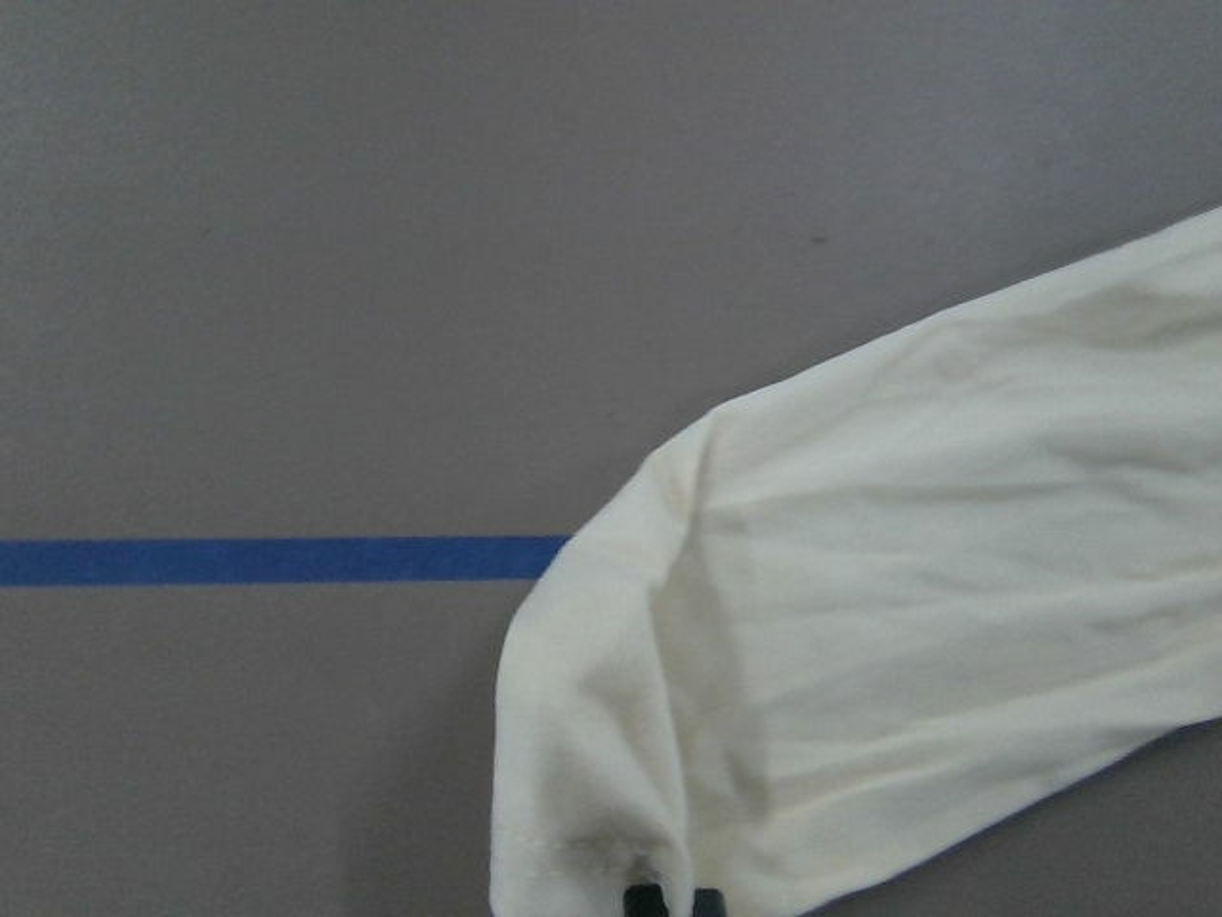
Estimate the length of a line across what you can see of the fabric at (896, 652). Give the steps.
True size ≈ 10.7 cm
Opposite edges: (783, 382), (972, 831)
Apparent size = √((972 − 783)² + (831 − 382)²) = 487 px
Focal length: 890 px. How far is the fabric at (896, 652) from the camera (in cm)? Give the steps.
Distance = focal length × true size ÷ apparent size = 890 × 10.7 ÷ 487 = 19.6 cm
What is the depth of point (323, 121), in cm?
22.1
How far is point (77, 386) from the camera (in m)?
0.20
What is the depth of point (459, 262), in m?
0.21
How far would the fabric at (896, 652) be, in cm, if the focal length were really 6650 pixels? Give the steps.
Distance = focal length × true size ÷ apparent size = 6650 × 10.7 ÷ 487 = 146.1 cm
